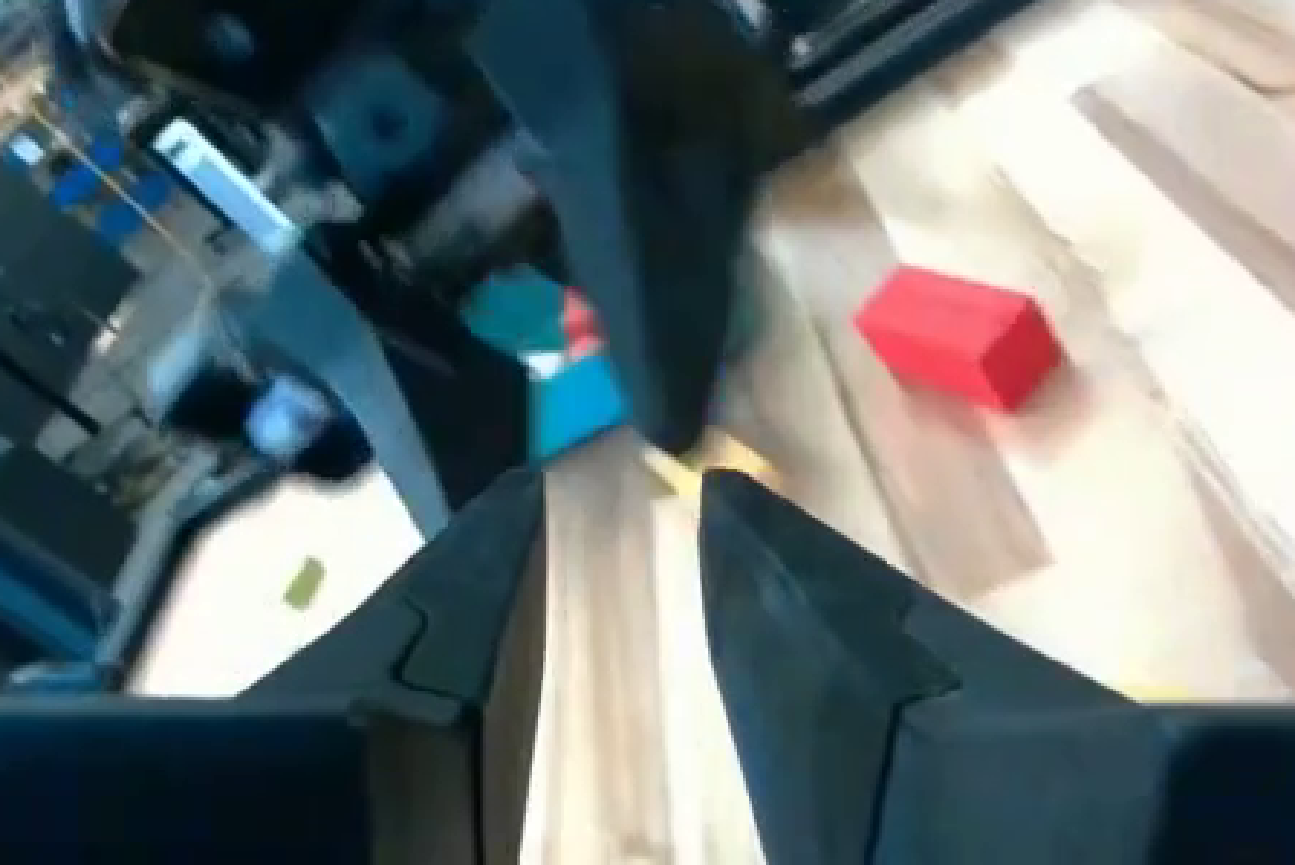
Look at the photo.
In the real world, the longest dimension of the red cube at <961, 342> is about 7.0 centimeters.
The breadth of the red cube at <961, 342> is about 4.0 centimeters.
